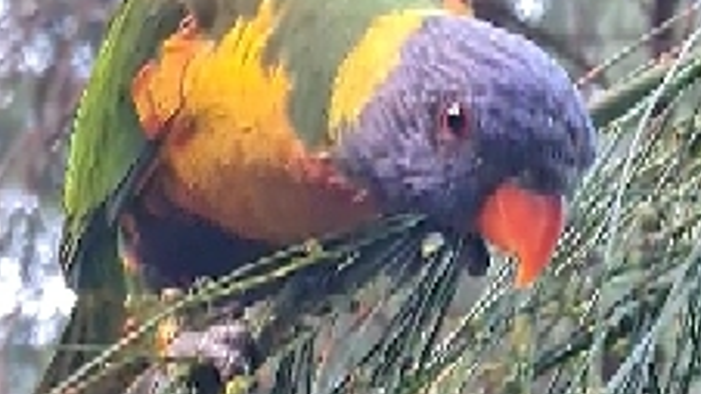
3D distance between the spot at pixel <324, 110> and the rainbow lorikeet located at <296, 128> (m) = 0.01
camera-to-spot at pixel <324, 110> distance (m) = 0.85
point-to-point distance the spot at pixel <497, 206>–the spot at pixel <172, 125> (m) = 0.14
the rainbow lorikeet z distance from camera (m) = 0.86
camera range to the spot at pixel <556, 181> (m) = 0.80
the spot at pixel <497, 206> depth estimate (m) = 0.80
the spot at pixel <172, 125> camera range (m) = 0.91
